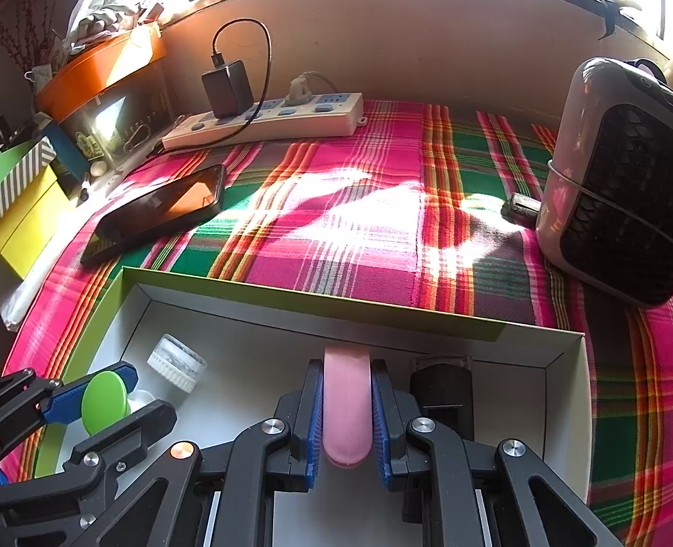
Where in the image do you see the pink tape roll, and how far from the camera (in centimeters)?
(347, 405), 9.9 centimeters

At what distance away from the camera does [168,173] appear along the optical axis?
0.299m

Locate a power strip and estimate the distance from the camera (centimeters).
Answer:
(269,120), 27.9 centimeters

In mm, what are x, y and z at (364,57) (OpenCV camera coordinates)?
(36, -299, 332)

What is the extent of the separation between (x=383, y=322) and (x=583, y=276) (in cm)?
12.9

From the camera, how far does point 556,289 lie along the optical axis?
5.56 inches

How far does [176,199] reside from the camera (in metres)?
0.231

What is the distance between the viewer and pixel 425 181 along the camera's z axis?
0.709ft

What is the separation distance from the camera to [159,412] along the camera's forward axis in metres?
0.101

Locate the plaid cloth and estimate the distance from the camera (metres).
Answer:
[346,221], 0.193 metres

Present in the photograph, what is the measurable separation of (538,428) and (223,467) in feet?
0.415

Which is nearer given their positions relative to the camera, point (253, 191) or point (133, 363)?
point (133, 363)

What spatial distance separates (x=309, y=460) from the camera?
6.8 cm

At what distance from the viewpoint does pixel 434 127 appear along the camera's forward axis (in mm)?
279

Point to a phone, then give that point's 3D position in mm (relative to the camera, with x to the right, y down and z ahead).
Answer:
(157, 212), at (-156, -56, 224)

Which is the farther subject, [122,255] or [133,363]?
[122,255]

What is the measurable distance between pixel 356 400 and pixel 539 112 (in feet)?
1.395

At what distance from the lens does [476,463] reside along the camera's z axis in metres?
0.062

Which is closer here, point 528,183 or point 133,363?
point 133,363

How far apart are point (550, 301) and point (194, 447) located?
180mm

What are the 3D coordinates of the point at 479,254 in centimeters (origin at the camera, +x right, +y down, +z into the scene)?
(8.6, -1.3, 16.5)

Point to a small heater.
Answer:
(636,183)
